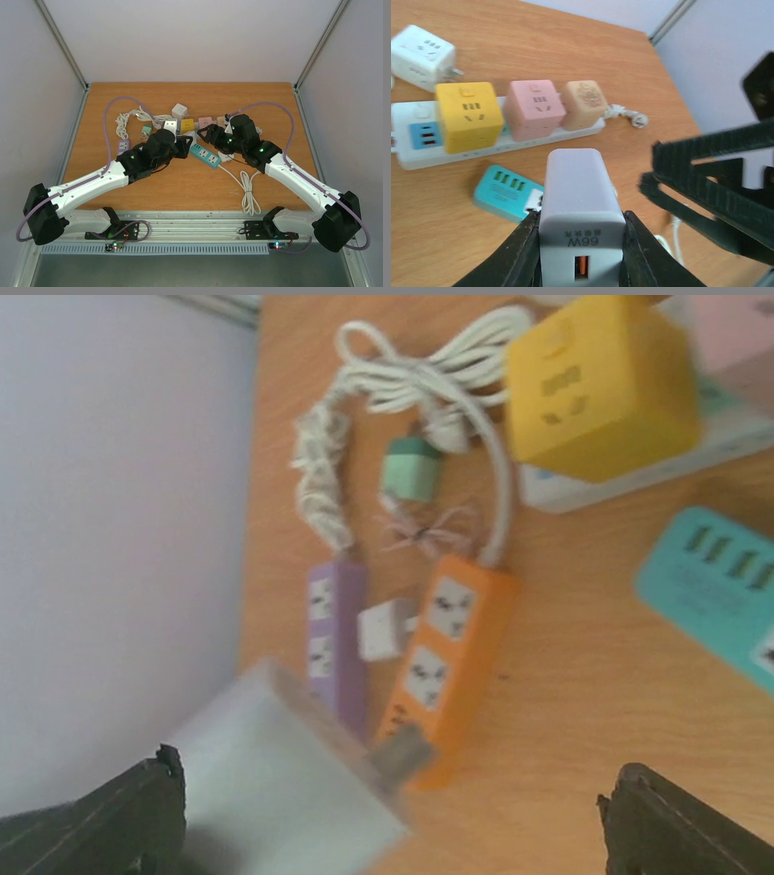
Guess how far the plug at (279,807) is from the lens.
11.8 cm
Guess how far pixel (688,687) is from the lens.
27.1 cm
Guess how far pixel (29,684) is from the lens.
61.0 cm
Guess how far pixel (601,550) is from the lens.
31.6 cm
Guess how far pixel (753,704) is from the lens.
24.7 cm
Guess how far pixel (387,677) is from the lens.
46.0 cm
For this image, determine the depth of pixel (14,807).
59.2 cm
